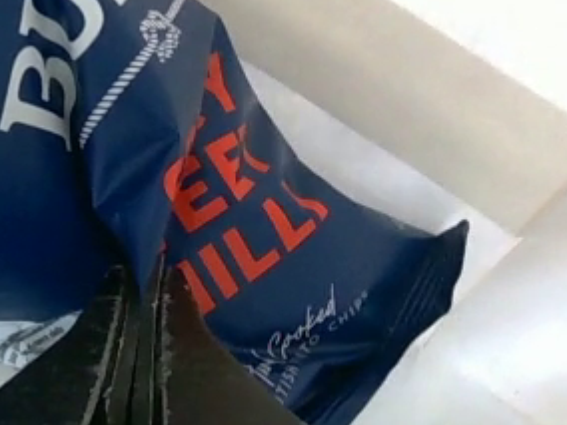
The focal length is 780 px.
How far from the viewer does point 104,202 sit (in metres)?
0.138

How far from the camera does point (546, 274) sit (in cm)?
25.3

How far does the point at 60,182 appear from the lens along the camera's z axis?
143 mm

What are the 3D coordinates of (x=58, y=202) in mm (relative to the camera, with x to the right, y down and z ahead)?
(-42, -2, 143)

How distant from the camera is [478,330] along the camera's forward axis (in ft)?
0.776

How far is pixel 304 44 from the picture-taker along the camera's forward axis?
0.251 m

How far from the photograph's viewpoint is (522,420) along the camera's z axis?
23.3 centimetres

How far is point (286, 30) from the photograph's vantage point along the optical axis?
250mm

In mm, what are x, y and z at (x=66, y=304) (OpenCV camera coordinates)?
(-41, 17, 143)

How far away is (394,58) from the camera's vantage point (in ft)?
0.853

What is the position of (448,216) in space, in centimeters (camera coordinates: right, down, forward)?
(5.0, 0.1, 24.7)

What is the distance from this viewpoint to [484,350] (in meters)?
0.235
